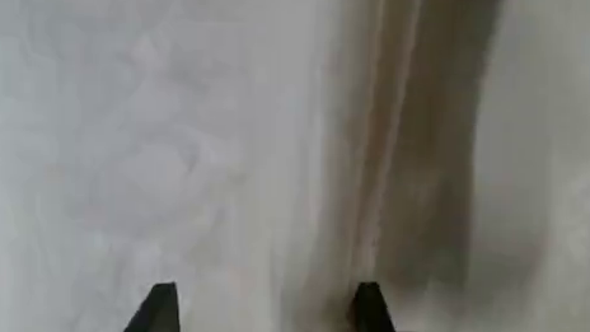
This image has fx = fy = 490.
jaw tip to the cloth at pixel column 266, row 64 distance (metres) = 0.076
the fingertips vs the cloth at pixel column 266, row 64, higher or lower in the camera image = lower
